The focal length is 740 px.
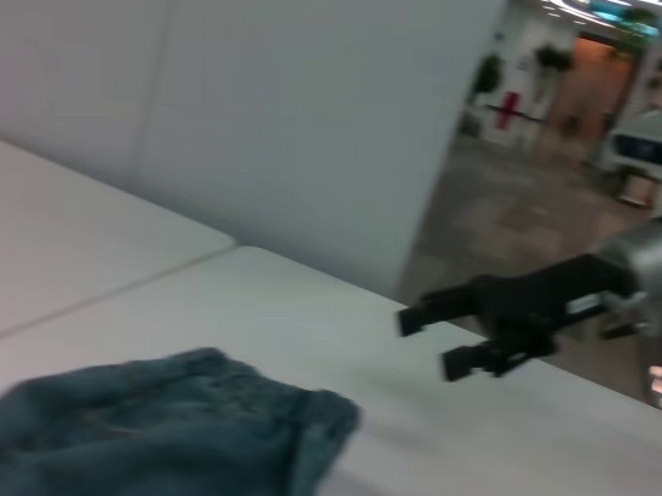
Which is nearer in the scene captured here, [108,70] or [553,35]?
[108,70]

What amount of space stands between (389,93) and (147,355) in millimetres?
427

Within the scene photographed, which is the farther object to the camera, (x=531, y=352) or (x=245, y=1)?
(x=245, y=1)

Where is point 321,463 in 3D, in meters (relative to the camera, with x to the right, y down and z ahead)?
(-0.006, 0.138, 0.472)

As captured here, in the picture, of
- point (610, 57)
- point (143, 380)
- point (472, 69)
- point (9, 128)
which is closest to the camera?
point (143, 380)

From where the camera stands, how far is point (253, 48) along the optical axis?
34.93 inches

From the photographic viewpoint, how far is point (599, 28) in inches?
204.72

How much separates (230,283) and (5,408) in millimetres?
332

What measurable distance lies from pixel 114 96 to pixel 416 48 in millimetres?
403

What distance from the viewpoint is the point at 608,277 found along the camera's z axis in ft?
1.738

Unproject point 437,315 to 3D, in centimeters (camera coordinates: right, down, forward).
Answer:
(8.1, 5.1, 56.2)

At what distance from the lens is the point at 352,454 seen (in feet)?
1.732

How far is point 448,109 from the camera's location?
826 millimetres

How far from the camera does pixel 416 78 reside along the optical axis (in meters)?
0.830

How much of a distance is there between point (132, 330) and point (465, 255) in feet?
8.745

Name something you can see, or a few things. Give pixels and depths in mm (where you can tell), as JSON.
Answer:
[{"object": "potted plant", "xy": [489, 74]}, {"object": "open polished floor", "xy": [491, 208], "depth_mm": 4138}]

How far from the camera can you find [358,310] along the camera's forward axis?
78.9cm

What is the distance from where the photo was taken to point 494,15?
79.2 cm
